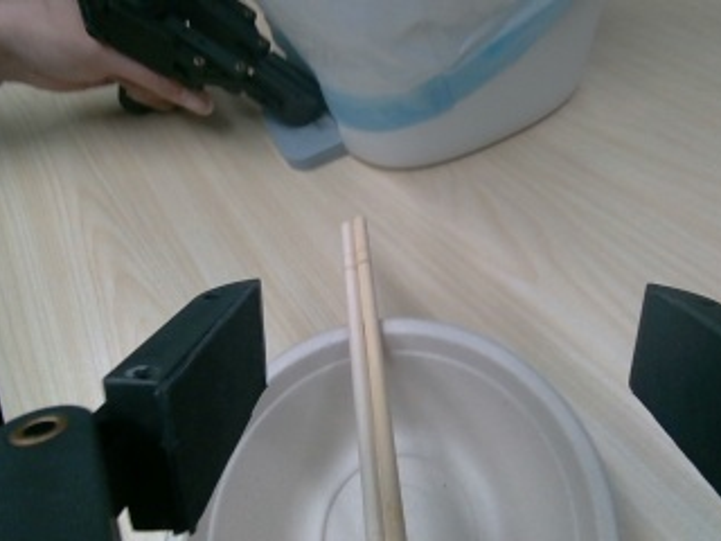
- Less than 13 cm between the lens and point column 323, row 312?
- No
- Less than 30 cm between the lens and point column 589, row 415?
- Yes
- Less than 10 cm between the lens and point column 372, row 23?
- No
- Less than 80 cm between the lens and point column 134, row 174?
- Yes
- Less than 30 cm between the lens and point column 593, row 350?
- Yes
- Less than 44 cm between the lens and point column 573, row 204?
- Yes
